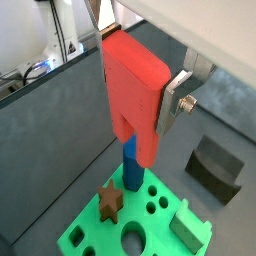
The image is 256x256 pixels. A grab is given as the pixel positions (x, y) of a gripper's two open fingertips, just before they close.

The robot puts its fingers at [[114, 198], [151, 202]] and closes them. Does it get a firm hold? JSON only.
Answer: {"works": false, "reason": "finger_hits_object"}

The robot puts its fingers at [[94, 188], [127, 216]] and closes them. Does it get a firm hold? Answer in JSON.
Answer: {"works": true}

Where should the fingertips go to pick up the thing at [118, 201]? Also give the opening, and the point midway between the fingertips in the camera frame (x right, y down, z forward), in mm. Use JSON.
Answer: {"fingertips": [[94, 198], [127, 206]], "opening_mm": 73, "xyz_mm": [-31, 118, 336]}

